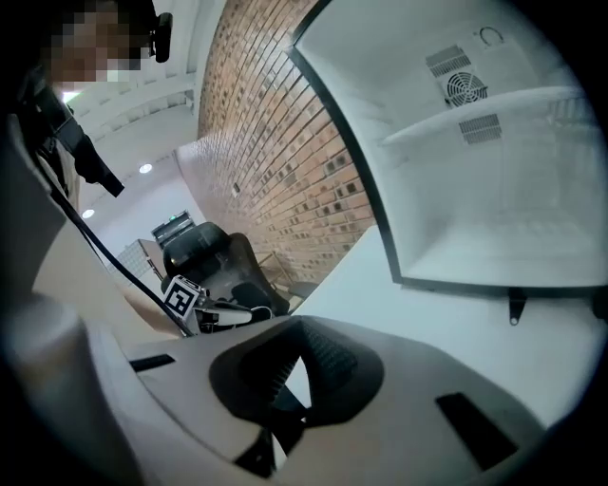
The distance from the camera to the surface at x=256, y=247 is 193.5 centimeters.
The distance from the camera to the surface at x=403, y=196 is 19.4 centimeters.
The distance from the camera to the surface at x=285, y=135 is 60.6 centimeters.
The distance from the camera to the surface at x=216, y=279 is 64.6 centimeters.
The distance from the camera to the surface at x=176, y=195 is 416.5 centimeters.
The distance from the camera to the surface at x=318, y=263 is 105.2 centimeters.
